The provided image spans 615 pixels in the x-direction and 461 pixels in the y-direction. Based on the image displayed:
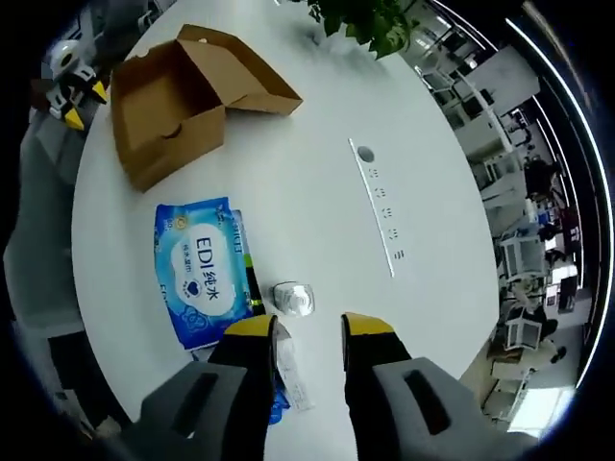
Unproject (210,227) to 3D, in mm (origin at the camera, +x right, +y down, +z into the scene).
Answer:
(-120, 0, 230)

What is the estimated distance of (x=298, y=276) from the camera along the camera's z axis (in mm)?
290

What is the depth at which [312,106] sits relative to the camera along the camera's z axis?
376 mm

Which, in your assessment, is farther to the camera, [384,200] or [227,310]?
[384,200]

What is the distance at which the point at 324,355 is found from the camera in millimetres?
272

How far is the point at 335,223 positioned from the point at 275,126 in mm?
207

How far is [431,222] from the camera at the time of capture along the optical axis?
420 millimetres

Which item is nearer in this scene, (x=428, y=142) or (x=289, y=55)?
(x=289, y=55)

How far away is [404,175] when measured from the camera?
0.419 m

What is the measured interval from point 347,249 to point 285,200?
12.6 cm

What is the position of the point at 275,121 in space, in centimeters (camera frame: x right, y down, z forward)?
(-6.2, -19.6, 33.7)

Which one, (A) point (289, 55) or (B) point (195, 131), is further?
(A) point (289, 55)

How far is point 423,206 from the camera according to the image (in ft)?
1.377

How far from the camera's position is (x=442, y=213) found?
446 mm

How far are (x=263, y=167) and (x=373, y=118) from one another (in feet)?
1.038

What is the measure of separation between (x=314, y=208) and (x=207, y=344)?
25.2 cm

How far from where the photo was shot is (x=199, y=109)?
28.6cm

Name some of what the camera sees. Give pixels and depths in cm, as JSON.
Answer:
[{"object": "bottle", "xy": [293, 298], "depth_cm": 16.4}, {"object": "open box", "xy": [169, 110], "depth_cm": 26.6}]
